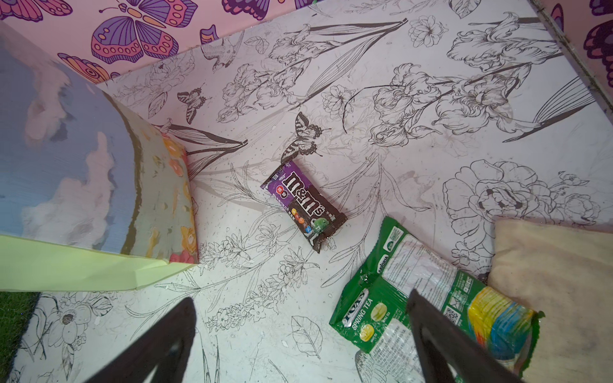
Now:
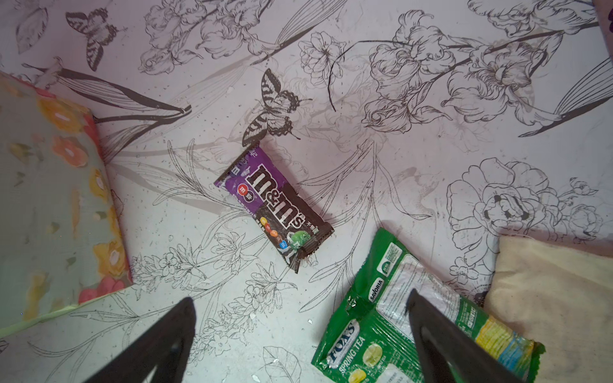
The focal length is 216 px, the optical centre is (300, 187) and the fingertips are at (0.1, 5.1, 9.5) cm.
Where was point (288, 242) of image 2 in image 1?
[311, 227]
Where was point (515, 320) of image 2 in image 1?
[517, 295]
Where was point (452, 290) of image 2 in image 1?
[450, 264]
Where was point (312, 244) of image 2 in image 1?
[330, 230]
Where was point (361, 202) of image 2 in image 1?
[370, 199]
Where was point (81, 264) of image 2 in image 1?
[174, 235]
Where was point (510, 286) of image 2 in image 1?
[508, 263]
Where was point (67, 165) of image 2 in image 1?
[174, 173]
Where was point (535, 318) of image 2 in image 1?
[538, 294]
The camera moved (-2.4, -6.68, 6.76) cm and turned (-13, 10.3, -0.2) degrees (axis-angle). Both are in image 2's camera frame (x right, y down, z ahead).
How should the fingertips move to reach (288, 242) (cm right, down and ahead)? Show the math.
In image 1: (311, 227)
Lens distortion: small
With the camera's turn undone = (311, 227) rotated by (13, -10.3, 0.2) degrees = (272, 177)
Shift in y = 177 − 242 = -65 px
Pixels from centre = 177 − 187 = -10 px
Depth = (focal length × move down − pixels from centre × move ahead) / shift = (216 × (-6.68) − (-10) × 6.76) / (-65) = (-1442.88 − (-67.6)) / (-65) = -1375.28 / (-65) = 21.2 cm
Right of the camera ≈ -1.3 cm
Down from the camera ≈ 5.0 cm
From the fingertips = (right, down, depth) − fingertips = (-1.3, 5.0, 21.2) − (0.1, 5.1, 9.5) = (-1.4, -0.1, 11.7) cm
Between the fingers? no
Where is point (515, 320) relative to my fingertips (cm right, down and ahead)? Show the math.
In image 1: (517, 295)
Lens distortion: small
With the camera's turn undone = (517, 295) rotated by (13, -10.3, 0.2) degrees = (438, 230)
Shift in y = 230 − 320 = -90 px
Pixels from centre = 230 − 187 = 43 px
Depth = (focal length × move down − pixels from centre × move ahead) / shift = (216 × (-6.68) − 43 × 6.76) / (-90) = (-1442.88 − 290.68) / (-90) = -1733.56 / (-90) = 19.3 cm
Right of the camera ≈ 19.2 cm
Down from the camera ≈ 11.1 cm
From the fingertips = (right, down, depth) − fingertips = (19.2, 11.1, 19.3) − (0.1, 5.1, 9.5) = (19.1, 6.0, 9.8) cm
Between the fingers? no
